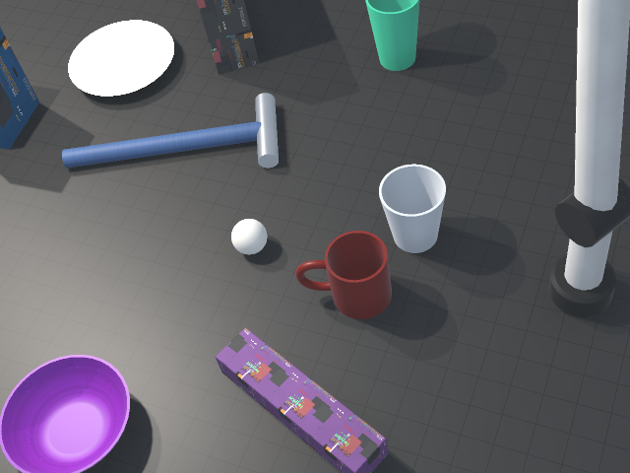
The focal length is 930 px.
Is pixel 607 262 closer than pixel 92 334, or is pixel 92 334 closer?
pixel 607 262

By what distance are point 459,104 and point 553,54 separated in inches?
6.06

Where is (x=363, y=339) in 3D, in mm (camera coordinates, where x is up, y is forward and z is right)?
(-114, 1029, 54)

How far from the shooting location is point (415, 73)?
4.143 feet

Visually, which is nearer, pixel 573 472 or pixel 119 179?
pixel 573 472

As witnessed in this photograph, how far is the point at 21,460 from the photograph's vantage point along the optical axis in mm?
966

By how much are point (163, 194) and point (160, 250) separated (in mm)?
89

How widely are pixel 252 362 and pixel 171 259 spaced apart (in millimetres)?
208

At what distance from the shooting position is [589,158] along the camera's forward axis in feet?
2.735

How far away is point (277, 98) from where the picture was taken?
127.0cm

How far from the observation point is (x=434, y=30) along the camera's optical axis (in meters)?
1.308

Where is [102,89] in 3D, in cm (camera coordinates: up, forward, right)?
(20.8, 131.0, -30.0)

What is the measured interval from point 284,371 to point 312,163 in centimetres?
32.1

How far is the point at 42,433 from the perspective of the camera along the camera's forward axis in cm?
100.8

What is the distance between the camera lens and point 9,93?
1256 mm

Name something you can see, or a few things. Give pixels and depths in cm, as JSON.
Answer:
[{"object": "box", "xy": [302, 405], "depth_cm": 95.0}]

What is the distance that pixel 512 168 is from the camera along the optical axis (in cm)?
114.4

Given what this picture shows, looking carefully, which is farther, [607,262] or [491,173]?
[491,173]
